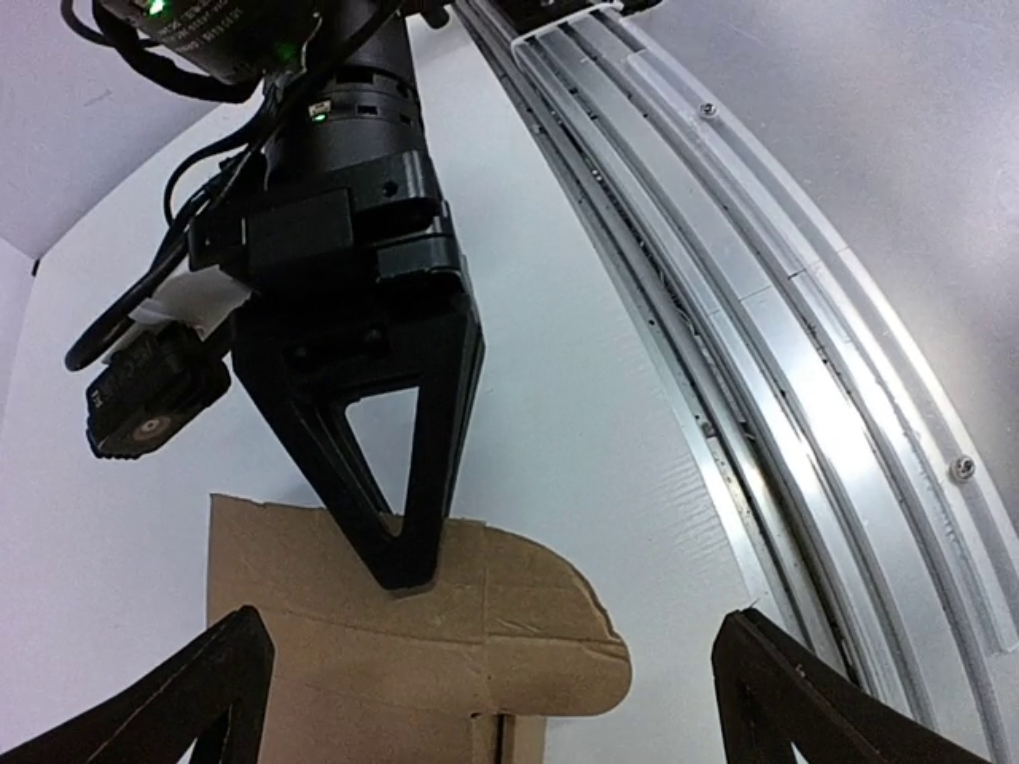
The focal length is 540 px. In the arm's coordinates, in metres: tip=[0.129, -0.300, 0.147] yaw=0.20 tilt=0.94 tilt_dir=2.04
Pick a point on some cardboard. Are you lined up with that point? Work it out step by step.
Cardboard: pixel (400, 639)
Spot straight below the gripper: (556, 640)
Gap right in the picture: about -0.044 m
Gap up in the picture: about 0.000 m
Picture right, in the arm's axes = (cos(yaw), sin(yaw)) = (cos(0.20), sin(0.20)) = (0.980, 0.199)
Picture up, in the arm's axes = (-sin(yaw), cos(yaw)) = (-0.199, 0.980)
Move = gap right * picture right + gap up * picture up = -0.044 * (0.980, 0.199) + 0.000 * (-0.199, 0.980) = (-0.043, -0.009) m
Goal = tip + move = (0.129, -0.300) + (-0.043, -0.009) = (0.086, -0.309) m
Distance to move = sqrt((-0.043)^2 + (-0.009)^2) = 0.044 m
Lined up (within 0.02 m)? 0.044 >= 0.02, so no
